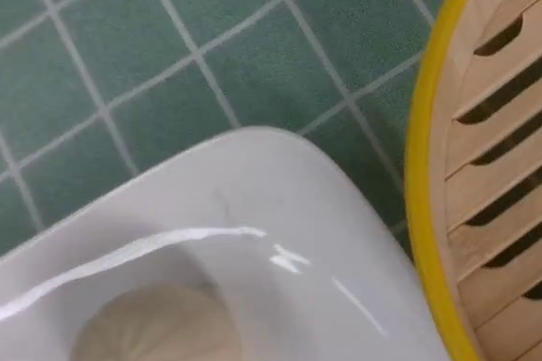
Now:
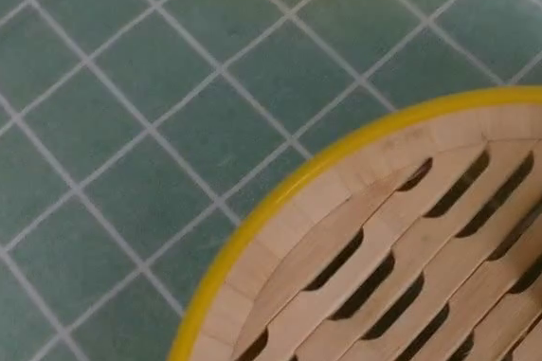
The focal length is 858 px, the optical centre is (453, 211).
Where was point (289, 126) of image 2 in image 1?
out of view
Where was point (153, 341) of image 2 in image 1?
[379, 20]
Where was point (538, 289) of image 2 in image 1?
out of view
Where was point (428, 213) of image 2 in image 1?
out of view
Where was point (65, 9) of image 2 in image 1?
out of view
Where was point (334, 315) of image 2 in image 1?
out of view
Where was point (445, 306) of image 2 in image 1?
out of view
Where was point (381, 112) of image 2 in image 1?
out of view
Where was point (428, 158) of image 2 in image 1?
out of view
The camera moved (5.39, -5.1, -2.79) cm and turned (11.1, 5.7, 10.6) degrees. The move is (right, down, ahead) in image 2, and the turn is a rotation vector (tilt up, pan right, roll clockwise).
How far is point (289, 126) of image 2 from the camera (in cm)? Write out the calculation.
Match in image 1: out of view, so can't triangulate
Estimated depth ≈ 36.8 cm
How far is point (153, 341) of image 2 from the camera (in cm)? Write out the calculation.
Match in image 1: (379, 20)
Lens distortion: small
Without the rotation = (379, 20) rotated by (-11.1, -5.7, -10.6) degrees = (276, 211)
Disparity in y = 211 - 341 = -130 px
Pixels from centre = 211 - 211 = 0 px
Depth = (focal length × move down - pixels from centre × move ahead) / disparity = (858 × (-5.1) - 0 × (-2.79)) / (-130) = (-4375.8 - 0) / (-130) = -4375.8 / (-130) = 33.7 cm
